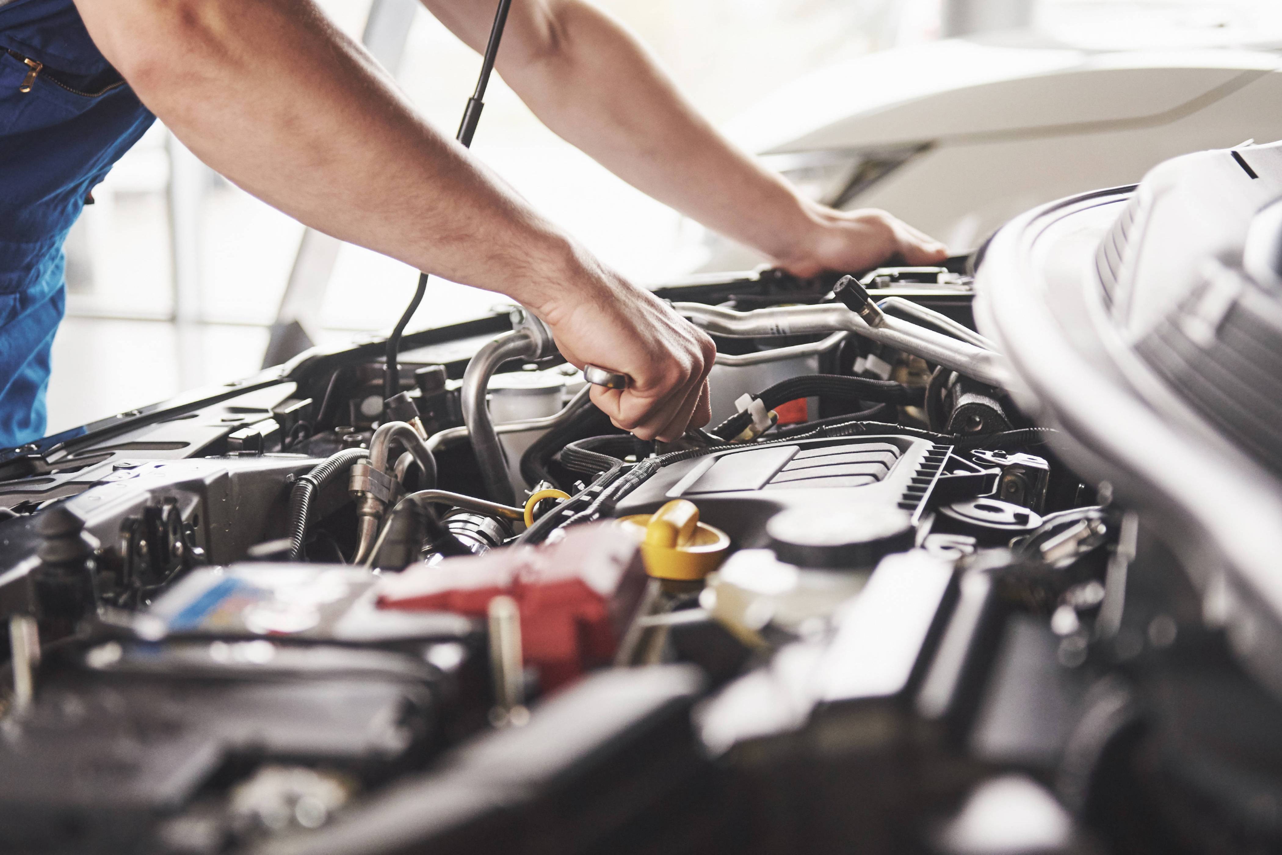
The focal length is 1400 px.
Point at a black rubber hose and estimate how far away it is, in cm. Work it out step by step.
Location: (824, 390)
Endpoints: (712, 431), (922, 390)
Size in the image = √((922 - 712)² + (431 - 390)²) = 214 px
Real size ≈ 18.2 cm
Depth = focal length · real size / size in the image = 1400 · 18.2 / 214 = 119.1 cm
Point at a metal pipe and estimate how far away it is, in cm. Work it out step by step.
Location: (858, 326)
Endpoints: (673, 305), (1004, 359)
Size in the image = √((1004 - 673)² + (359 - 305)²) = 335 px
Real size ≈ 27.8 cm
Depth = focal length · real size / size in the image = 1400 · 27.8 / 335 = 116.2 cm
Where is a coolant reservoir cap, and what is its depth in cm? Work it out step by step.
Location: (838, 536)
Endpoints: (771, 539), (913, 532)
Size in the image = √((913 - 771)² + (539 - 532)²) = 142 px
Real size ≈ 7.8 cm
Depth = focal length · real size / size in the image = 1400 · 7.8 / 142 = 76.9 cm
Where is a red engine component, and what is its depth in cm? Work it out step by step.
Location: (545, 592)
Endpoints: (381, 587), (640, 598)
Size in the image = √((640 - 381)² + (598 - 587)²) = 259 px
Real size ≈ 12.9 cm
Depth = focal length · real size / size in the image = 1400 · 12.9 / 259 = 69.7 cm
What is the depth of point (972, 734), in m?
0.621
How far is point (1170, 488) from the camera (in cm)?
61.1
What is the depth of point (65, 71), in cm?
128.4
